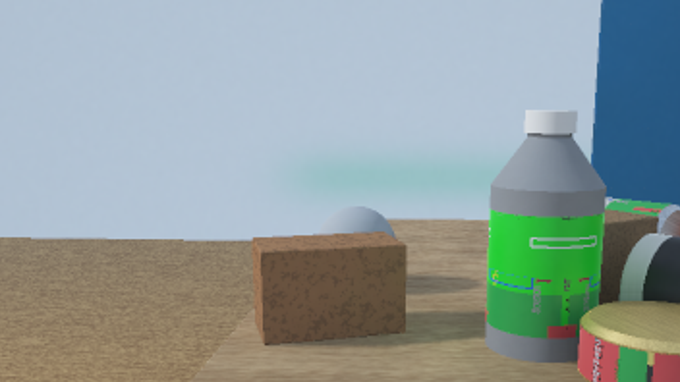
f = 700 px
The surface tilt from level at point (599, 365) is 90 degrees.
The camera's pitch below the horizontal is 6 degrees.
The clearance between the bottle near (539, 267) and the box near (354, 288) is 5.2 cm.
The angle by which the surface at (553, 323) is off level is 90 degrees.
